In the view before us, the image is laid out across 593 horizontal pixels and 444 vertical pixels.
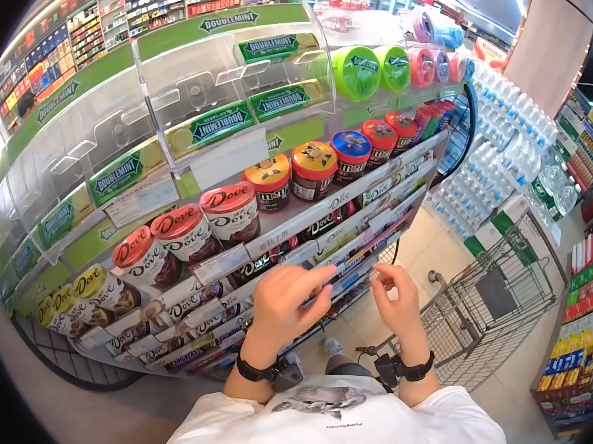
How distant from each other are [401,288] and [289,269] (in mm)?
162

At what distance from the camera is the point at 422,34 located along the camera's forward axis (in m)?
0.234

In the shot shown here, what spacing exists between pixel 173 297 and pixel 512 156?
1711 mm

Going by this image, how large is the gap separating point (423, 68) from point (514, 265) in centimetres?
155.9

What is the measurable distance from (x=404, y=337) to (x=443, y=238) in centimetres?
193.7

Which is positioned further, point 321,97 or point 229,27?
point 321,97

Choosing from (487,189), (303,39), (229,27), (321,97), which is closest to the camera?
(229,27)

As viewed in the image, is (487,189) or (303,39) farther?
(487,189)

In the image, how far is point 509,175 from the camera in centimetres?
99.1

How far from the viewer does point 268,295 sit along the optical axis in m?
0.232

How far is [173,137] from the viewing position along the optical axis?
164 millimetres

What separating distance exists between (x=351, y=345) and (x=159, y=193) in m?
1.370

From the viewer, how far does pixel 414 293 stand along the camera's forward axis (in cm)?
28.5

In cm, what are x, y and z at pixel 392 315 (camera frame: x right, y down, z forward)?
(13.7, 13.9, 29.1)

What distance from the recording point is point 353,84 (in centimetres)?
20.0

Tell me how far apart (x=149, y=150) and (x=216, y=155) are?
0.064 m

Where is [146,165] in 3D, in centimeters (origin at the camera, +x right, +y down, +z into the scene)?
(-12.7, -4.5, 15.7)

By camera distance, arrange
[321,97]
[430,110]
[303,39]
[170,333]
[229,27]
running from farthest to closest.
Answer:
[430,110] → [170,333] → [321,97] → [303,39] → [229,27]

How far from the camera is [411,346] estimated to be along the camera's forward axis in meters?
0.285

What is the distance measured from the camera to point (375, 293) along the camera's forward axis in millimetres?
308

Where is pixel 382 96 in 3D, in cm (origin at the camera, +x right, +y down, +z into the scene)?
(11.8, -17.5, 26.7)

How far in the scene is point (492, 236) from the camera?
1244 millimetres
